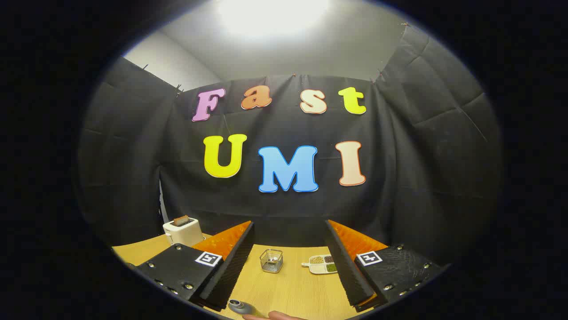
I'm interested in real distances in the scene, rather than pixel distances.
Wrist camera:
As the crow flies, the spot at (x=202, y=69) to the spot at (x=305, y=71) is 174 centimetres.
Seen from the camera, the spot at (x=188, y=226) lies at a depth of 55 centimetres.
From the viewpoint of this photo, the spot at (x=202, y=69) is 156 centimetres away.
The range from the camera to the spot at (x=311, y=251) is 61 centimetres.
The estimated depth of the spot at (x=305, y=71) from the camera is 183 centimetres.
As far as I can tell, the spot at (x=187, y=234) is 52 centimetres from the camera.
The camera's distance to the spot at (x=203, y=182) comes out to 84 centimetres.
